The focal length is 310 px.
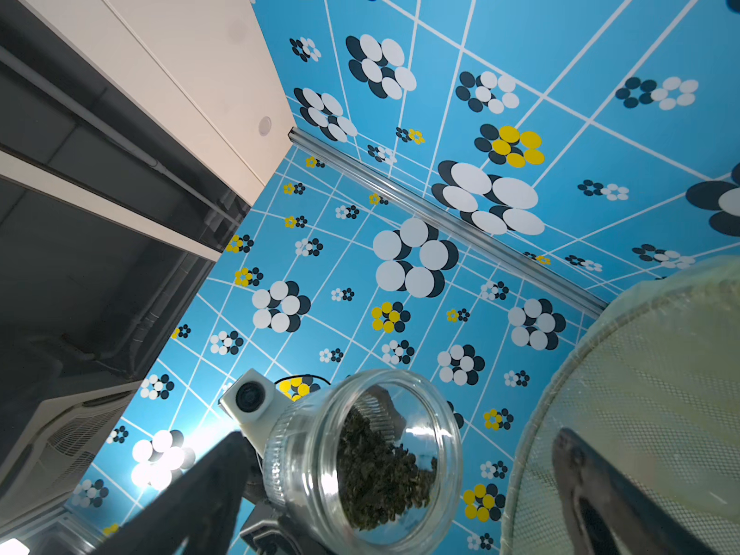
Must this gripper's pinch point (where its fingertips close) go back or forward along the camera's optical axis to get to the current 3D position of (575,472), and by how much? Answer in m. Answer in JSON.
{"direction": "back", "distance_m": 0.020}

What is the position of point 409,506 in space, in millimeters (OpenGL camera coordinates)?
(19, -98, -143)

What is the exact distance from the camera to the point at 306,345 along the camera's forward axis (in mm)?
834

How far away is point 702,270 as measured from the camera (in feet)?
0.619

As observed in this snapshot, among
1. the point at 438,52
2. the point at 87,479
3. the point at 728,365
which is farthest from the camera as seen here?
the point at 87,479

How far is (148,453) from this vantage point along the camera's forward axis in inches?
32.26

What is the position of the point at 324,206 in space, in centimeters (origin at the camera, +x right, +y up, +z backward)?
(-12.3, 18.9, -88.8)

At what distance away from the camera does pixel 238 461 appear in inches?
4.04

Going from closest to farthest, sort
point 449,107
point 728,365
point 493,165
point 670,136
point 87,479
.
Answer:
point 728,365, point 670,136, point 449,107, point 493,165, point 87,479

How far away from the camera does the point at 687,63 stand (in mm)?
275

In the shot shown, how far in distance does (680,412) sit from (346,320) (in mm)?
667

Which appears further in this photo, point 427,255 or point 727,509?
point 427,255

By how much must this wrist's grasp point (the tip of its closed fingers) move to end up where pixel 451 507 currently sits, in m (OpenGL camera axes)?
(0.031, -0.050, -0.046)

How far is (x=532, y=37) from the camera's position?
1.127ft

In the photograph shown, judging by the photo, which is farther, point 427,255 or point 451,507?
point 427,255

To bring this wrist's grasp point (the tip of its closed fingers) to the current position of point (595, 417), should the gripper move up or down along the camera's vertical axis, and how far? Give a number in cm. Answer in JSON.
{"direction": "down", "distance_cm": 7.3}

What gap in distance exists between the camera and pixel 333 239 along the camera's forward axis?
34.27 inches

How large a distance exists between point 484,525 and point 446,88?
87.6 centimetres

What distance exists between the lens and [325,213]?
885 mm

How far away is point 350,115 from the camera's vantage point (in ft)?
2.290

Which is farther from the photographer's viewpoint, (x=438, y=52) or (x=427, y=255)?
(x=427, y=255)

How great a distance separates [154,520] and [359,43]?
599 mm

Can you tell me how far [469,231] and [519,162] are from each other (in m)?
0.298

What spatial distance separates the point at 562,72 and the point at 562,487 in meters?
0.435

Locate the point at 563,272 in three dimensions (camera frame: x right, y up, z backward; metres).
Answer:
(0.482, 0.012, -0.739)

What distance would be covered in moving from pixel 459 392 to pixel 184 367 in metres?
0.716

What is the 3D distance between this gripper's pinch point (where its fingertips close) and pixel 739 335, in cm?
23.9
